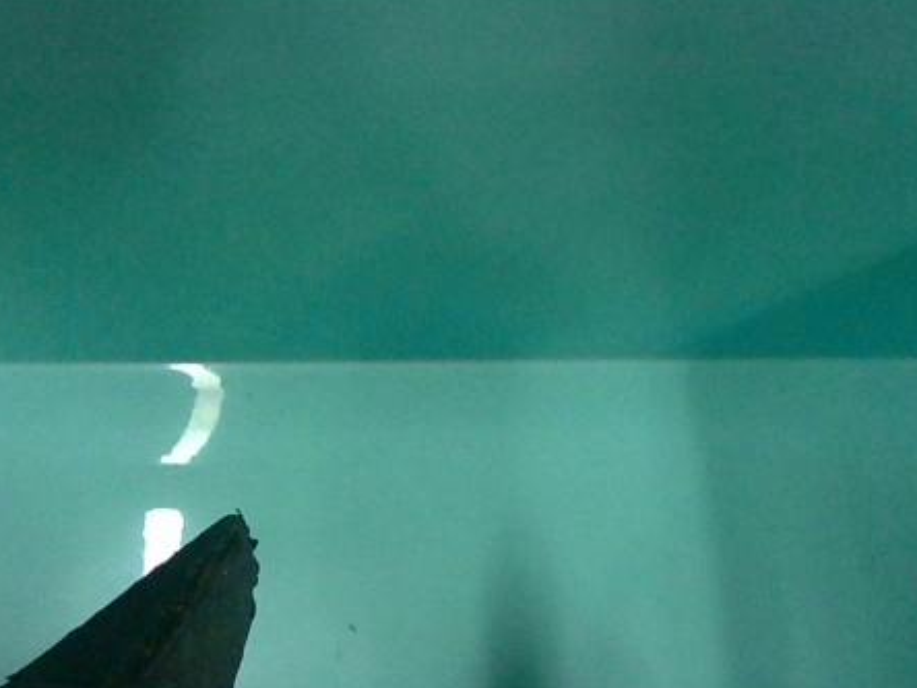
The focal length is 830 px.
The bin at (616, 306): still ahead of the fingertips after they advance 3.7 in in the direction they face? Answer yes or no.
no
